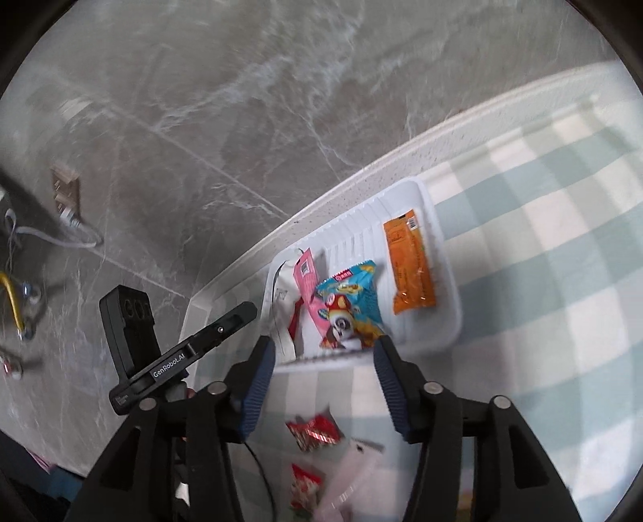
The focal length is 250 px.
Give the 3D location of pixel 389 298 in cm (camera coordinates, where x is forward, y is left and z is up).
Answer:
(24.3, -6.8, -2.1)

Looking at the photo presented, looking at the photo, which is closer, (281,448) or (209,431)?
(209,431)

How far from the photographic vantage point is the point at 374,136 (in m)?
0.241

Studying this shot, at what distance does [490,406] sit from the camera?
61 mm

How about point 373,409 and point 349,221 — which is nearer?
point 373,409

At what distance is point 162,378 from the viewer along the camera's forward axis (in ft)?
0.603

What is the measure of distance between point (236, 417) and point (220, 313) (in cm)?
54.2

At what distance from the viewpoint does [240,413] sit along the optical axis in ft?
0.218

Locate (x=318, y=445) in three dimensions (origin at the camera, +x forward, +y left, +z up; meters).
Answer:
(0.214, 0.004, -0.176)

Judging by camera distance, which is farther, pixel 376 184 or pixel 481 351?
pixel 376 184

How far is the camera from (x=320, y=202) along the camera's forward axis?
323 mm

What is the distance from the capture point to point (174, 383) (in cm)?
20.7

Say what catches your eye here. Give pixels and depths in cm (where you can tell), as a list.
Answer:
- blue cartoon packet (354, 305): 22.2 cm
- white packet (283, 289): 33.6 cm
- orange bar (410, 269): 22.9 cm
- white ribbed tray (450, 289): 17.5 cm
- clear wrapper (350, 474)
- pink packet (306, 281): 29.6 cm

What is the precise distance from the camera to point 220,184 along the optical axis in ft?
1.006

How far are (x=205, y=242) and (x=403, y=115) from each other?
1.266 feet

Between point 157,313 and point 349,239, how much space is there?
1.821 feet

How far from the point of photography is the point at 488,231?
19.2cm

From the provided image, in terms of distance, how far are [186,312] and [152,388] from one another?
508 mm
